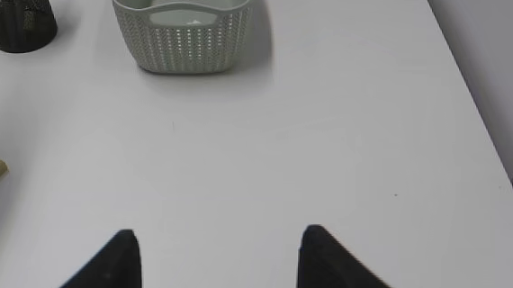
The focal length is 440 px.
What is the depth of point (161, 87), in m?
0.48
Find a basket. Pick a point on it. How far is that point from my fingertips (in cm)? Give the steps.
Where the fingertips would meet: pixel (222, 262), depth ≈ 12.1 cm
Basket: pixel (185, 26), depth ≈ 42.7 cm
Ahead = object depth - fingertip depth = 42.7 - 12.1 = 30.6 cm
Right of the fingertips ≈ -3.9 cm
Down from the fingertips ≈ -16.4 cm
Straight-line distance = √(ahead² + right² + down²) = √(30.6² + (-3.9)² + (-16.4)²) = 34.9 cm
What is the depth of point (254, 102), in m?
0.46
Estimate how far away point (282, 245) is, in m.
0.36
